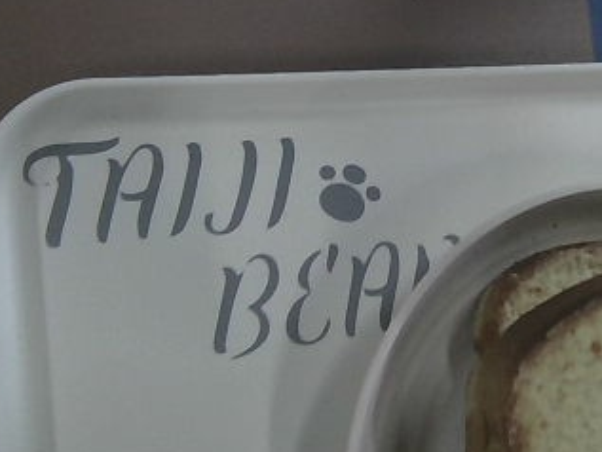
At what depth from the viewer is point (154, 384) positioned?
0.874 ft

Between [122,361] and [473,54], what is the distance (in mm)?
154

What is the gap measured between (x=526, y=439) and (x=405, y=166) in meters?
0.107

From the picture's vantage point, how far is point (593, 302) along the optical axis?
21.6 centimetres

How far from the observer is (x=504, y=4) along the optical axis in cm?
30.8

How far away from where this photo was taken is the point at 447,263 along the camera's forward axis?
0.277 meters

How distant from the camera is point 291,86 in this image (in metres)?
0.283

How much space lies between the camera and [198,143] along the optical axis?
27.9 centimetres

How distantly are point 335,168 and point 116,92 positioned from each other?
7.1 cm

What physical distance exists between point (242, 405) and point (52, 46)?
12.3cm

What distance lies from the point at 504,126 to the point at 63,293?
15.2 centimetres

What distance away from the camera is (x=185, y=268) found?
0.895 ft

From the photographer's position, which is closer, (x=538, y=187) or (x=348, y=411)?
(x=348, y=411)

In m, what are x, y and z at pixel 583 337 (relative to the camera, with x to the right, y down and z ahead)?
(0.070, 0.028, 0.216)

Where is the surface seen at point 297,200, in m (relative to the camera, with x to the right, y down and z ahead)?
(-0.001, -0.008, 0.282)

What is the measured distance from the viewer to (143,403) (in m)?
0.265

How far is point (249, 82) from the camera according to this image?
0.916 ft

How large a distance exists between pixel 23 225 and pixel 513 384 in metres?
0.147

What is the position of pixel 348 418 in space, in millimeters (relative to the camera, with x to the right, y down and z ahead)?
(15, 59, 275)

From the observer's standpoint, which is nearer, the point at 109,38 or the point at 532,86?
the point at 109,38

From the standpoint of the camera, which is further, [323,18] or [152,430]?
[323,18]
